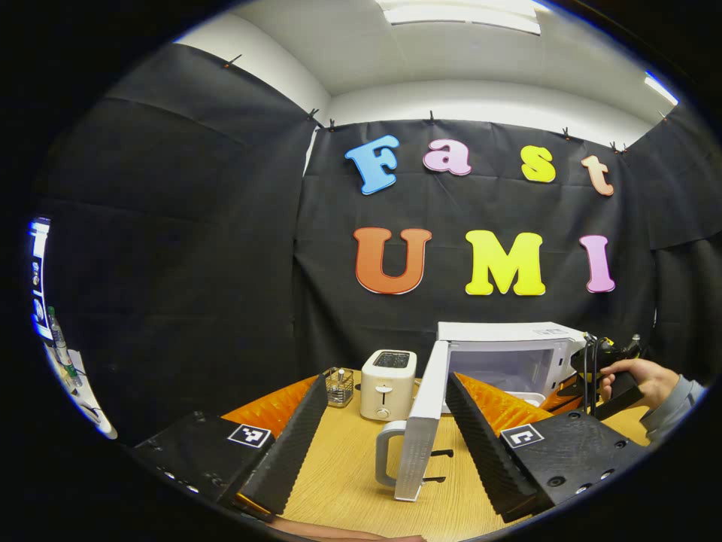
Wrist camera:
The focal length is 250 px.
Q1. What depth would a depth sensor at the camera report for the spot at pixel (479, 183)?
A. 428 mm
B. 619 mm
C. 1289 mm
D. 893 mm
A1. D

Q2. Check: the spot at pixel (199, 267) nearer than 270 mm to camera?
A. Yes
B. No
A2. B

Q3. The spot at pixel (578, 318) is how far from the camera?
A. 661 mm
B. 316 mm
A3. A

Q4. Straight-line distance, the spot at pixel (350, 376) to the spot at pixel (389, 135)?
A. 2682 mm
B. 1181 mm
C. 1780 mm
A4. B

